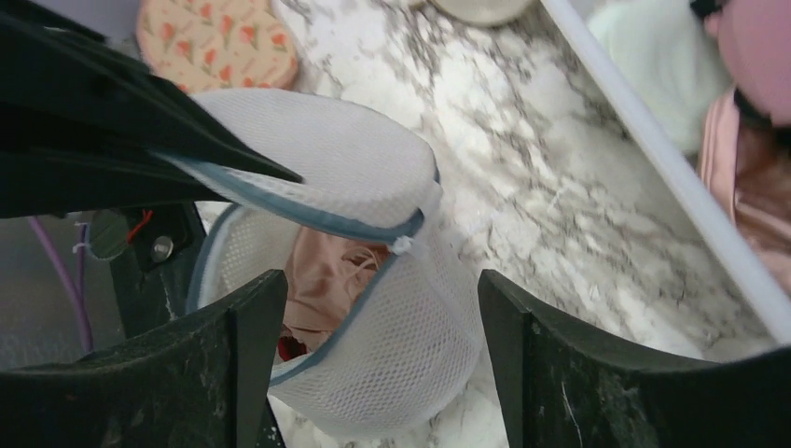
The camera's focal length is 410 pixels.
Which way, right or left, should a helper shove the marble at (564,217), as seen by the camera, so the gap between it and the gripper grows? Right.
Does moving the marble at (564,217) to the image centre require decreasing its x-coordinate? Yes.
